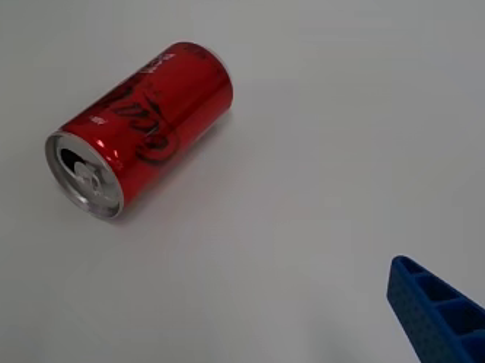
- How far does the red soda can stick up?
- The red soda can rises 0.052m from the work surface.
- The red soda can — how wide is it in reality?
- To fit around the red soda can, the fingers should spread 0.050m.
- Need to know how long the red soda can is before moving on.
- The longest measurement of the red soda can is around 0.111m.
